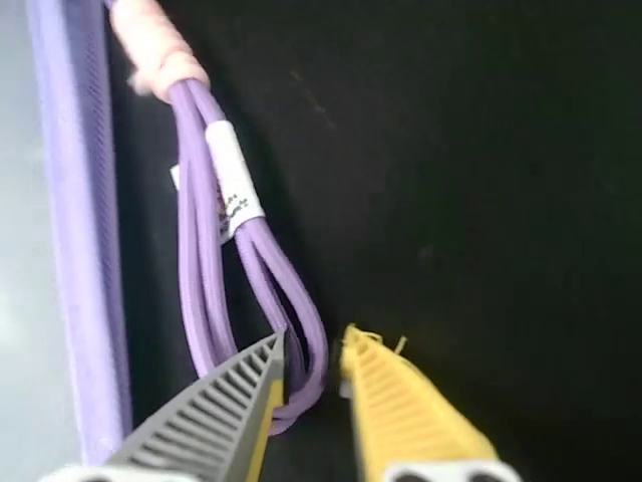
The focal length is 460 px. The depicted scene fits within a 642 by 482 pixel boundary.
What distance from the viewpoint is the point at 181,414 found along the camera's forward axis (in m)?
0.087

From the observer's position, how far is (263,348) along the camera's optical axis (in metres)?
0.104

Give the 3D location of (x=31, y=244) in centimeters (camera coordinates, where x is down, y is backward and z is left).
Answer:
(0.2, -12.6, 7.7)

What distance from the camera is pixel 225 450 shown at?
0.263ft

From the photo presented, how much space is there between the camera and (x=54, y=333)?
12.6cm

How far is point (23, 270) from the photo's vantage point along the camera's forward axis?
0.126m

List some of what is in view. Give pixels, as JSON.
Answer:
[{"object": "pink bead", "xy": [151, 51]}, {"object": "purple pull cord", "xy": [211, 192]}]

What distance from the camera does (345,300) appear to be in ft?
0.437

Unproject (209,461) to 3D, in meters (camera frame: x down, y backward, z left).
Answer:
(0.038, -0.078, 0.017)

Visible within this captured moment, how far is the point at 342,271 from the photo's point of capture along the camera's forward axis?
13.3cm

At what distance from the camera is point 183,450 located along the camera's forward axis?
0.259ft
